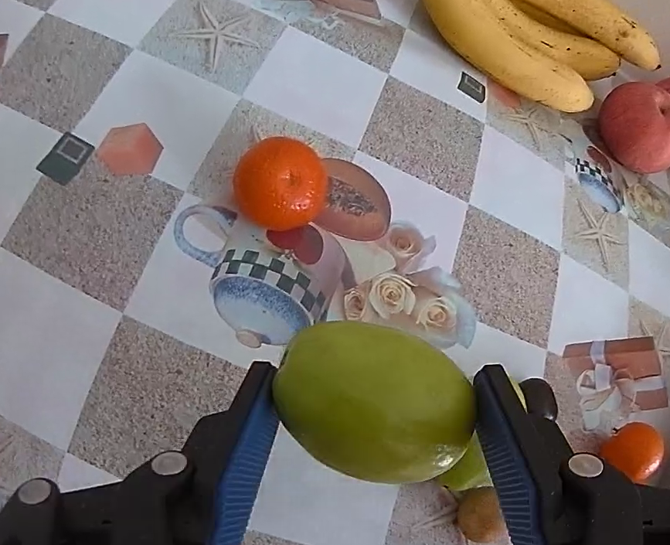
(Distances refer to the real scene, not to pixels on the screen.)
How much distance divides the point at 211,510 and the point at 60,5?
0.269m

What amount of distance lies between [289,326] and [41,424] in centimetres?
11.1

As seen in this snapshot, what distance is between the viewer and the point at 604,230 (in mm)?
276

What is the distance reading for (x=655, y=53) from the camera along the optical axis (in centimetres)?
28.8

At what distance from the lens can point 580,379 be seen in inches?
9.13

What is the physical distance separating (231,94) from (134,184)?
0.224ft

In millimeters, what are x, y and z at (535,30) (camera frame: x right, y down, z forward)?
(142, -174, 287)

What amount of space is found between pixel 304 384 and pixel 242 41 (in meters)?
0.206

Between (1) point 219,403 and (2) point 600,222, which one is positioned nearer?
(1) point 219,403

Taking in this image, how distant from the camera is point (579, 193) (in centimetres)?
27.8

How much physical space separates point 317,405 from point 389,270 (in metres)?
0.127

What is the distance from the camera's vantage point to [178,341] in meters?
0.180

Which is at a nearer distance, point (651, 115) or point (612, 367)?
point (612, 367)

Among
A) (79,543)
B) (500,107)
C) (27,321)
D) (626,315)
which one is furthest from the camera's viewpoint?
(500,107)

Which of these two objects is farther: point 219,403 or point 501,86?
point 501,86

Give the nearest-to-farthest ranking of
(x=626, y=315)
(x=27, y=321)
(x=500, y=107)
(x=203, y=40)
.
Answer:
(x=27, y=321) → (x=203, y=40) → (x=626, y=315) → (x=500, y=107)

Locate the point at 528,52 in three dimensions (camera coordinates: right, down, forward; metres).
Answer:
(0.126, -0.145, 0.270)

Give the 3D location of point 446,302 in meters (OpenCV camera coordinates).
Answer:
(0.053, 0.015, 0.223)

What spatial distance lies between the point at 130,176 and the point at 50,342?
3.15 inches

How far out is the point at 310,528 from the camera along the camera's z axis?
169mm

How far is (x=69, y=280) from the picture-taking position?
0.173 m

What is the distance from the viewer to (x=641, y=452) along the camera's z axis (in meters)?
0.193

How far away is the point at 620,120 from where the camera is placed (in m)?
0.287
